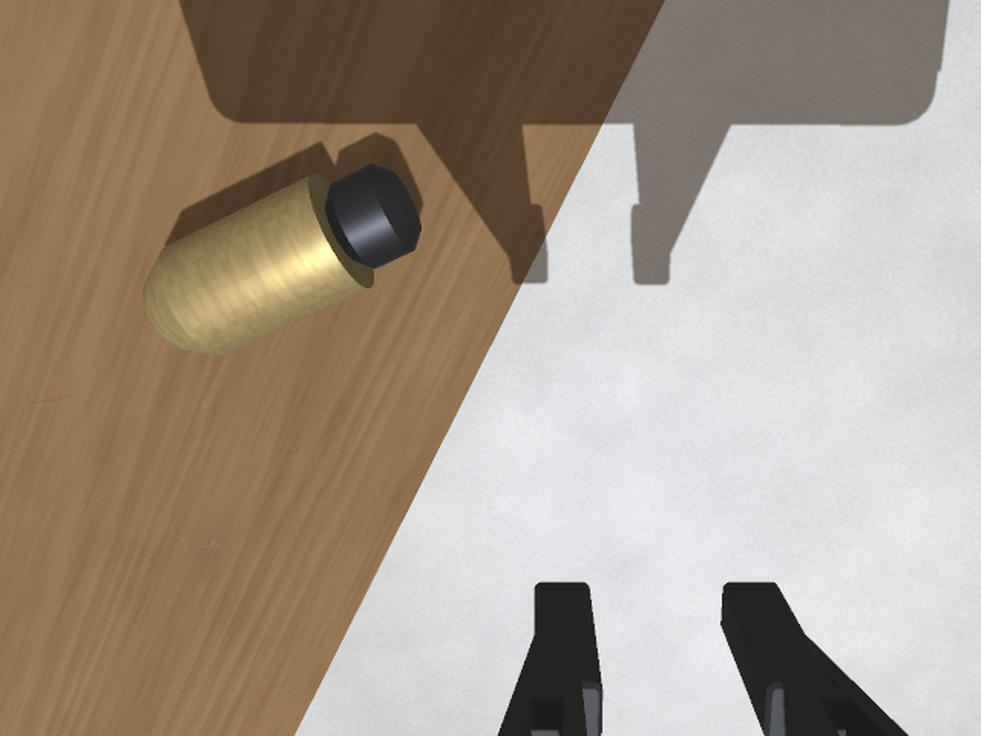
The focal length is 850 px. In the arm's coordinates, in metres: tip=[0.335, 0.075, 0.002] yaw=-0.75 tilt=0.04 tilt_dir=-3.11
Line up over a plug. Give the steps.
Plug: at (279, 259)
Where the gripper would land: (615, 406)
Error right in the picture ≈ -0.064 m
Error up in the picture ≈ 0.037 m
Picture right, in the arm's axes = (cos(yaw), sin(yaw)) = (cos(-0.75), sin(-0.75)) = (0.732, -0.682)
Picture up, in the arm's axes = (-sin(yaw), cos(yaw)) = (0.682, 0.732)
Move = error right × picture right + error up × picture up = -0.064 × (0.732, -0.682) + 0.037 × (0.682, 0.732) = (-0.022, 0.071) m
Target = tip + move = (0.335, 0.075) + (-0.022, 0.071) = (0.313, 0.146) m
Length of the move = √((-0.022)² + 0.071²) = 0.074 m
Lined up before the move (within 0.02 m)? 0.074 ≥ 0.02, so no
